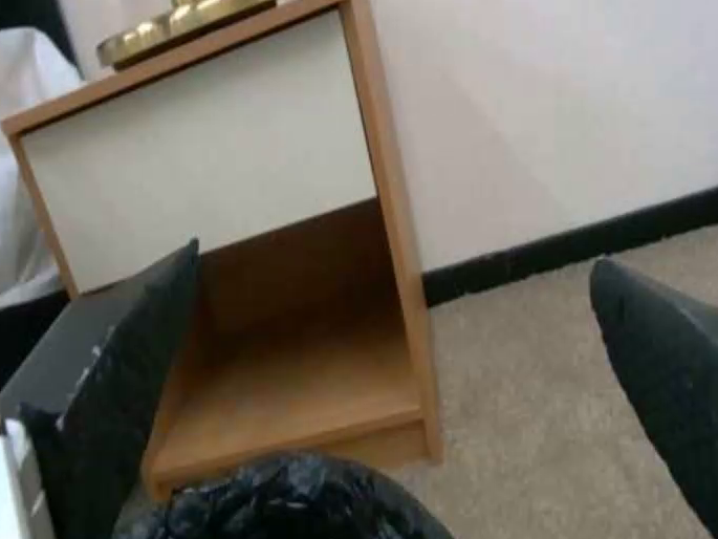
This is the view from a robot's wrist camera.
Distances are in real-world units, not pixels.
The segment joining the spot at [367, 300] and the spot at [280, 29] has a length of 441 millimeters.
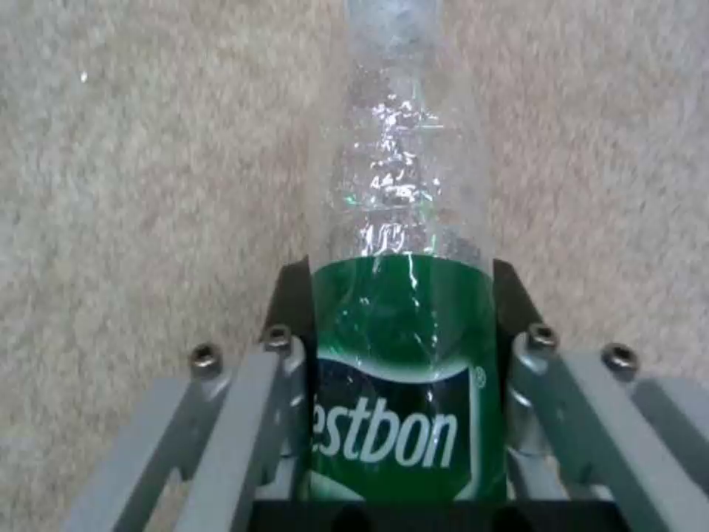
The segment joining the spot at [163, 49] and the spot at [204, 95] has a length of 26 millimeters.
